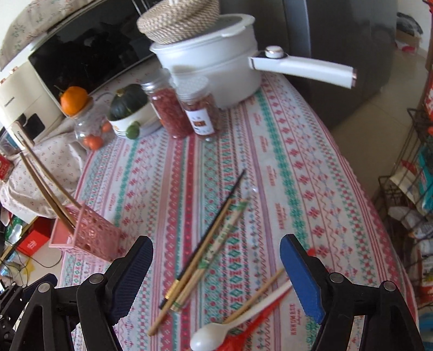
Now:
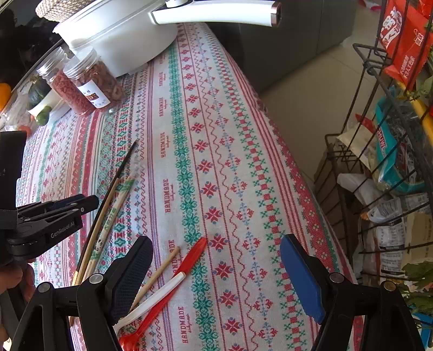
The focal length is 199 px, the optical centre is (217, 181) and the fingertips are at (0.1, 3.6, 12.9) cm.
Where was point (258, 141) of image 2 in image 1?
[345, 179]
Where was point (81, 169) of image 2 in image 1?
[181, 187]
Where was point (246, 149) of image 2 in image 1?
[337, 184]
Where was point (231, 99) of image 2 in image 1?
[320, 145]
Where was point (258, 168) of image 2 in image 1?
[347, 199]
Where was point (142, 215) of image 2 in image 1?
[258, 231]
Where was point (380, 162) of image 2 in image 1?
[422, 194]
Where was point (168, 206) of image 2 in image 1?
[281, 225]
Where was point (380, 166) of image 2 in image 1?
[422, 197]
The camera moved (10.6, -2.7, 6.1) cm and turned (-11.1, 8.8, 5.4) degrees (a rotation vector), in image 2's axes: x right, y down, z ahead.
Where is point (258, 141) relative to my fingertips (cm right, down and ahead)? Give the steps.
Match in image 1: (345, 179)
Lens distortion: too large to triangulate
Estimated depth ≈ 22.6 cm
Right of the camera ≈ 4.8 cm
Down from the camera ≈ -4.6 cm
Offset = (right, down, depth) - fingertips = (4.8, -4.6, 22.6) - (0.1, 3.6, 12.9) = (4.7, -8.2, 9.7) cm
Between the fingers? no
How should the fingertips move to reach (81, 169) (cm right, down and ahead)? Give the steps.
Match in image 1: (181, 187)
Lens distortion: too large to triangulate
Estimated depth ≈ 27.0 cm
Right of the camera ≈ -22.2 cm
Down from the camera ≈ -2.0 cm
Offset = (right, down, depth) - fingertips = (-22.2, -2.0, 27.0) - (0.1, 3.6, 12.9) = (-22.3, -5.6, 14.1) cm
Between the fingers? no
